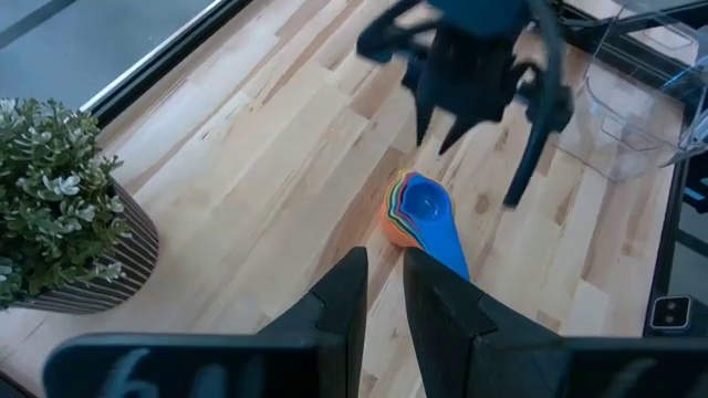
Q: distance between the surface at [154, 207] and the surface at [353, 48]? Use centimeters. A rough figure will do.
38 cm
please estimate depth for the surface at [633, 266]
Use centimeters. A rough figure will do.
49 cm
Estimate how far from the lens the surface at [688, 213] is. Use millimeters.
556 mm
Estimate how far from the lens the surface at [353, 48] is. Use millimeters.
577 mm
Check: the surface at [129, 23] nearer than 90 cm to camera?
No
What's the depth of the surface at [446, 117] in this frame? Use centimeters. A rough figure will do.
55 cm
